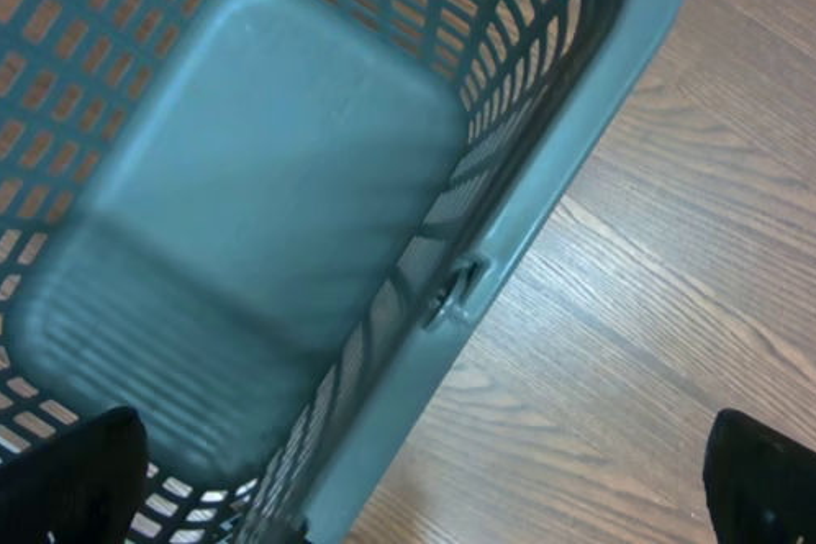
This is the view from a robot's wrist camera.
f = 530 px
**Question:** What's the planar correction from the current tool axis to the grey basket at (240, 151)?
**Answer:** left 14.1cm / down 4.1cm

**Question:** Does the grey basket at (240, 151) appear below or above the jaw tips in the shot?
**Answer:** above

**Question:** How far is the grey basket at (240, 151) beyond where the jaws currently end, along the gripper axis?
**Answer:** ~33.8cm

